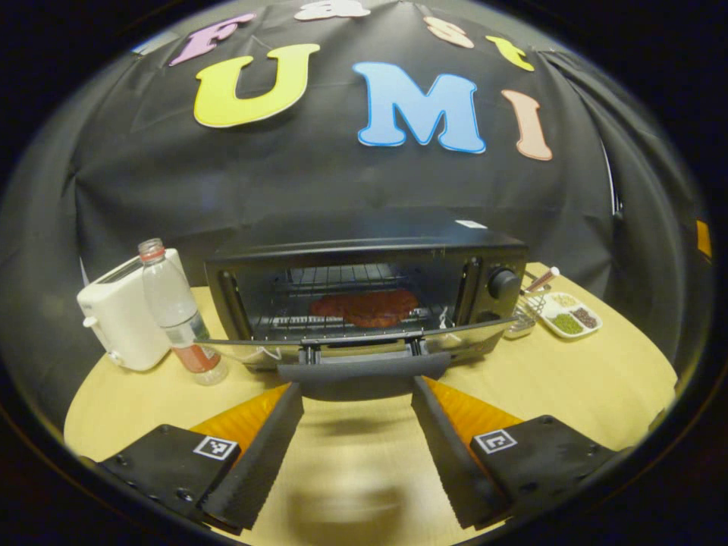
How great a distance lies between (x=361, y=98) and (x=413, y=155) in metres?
0.218

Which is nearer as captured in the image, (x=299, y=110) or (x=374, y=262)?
(x=374, y=262)

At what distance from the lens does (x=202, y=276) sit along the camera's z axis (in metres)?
0.562

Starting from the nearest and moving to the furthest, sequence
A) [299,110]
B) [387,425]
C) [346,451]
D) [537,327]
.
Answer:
[346,451] → [387,425] → [537,327] → [299,110]

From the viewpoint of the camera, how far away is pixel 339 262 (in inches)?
8.75

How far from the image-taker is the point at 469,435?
73 millimetres

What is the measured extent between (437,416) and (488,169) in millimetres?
708

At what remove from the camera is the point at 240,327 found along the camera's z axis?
0.247m

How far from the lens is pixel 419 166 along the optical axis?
21.57 inches

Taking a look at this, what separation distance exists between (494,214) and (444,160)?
9.14 inches

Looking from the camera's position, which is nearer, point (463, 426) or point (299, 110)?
point (463, 426)

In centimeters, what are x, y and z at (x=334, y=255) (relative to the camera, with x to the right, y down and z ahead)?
(-2.7, -1.8, 22.0)

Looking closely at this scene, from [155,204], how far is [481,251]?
738mm

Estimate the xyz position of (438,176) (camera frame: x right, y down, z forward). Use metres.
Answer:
(0.197, -0.284, 0.564)

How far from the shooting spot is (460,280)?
10.47 inches

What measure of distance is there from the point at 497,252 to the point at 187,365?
0.418m

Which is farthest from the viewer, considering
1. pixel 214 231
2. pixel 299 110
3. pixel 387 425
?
pixel 214 231

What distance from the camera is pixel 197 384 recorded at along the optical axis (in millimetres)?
258

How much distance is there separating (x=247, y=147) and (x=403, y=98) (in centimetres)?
41.7

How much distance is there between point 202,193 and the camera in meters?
0.478

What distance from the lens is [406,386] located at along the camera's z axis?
0.149 m

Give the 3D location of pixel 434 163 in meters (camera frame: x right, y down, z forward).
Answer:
(0.186, -0.320, 0.549)

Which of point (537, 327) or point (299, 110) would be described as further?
point (299, 110)
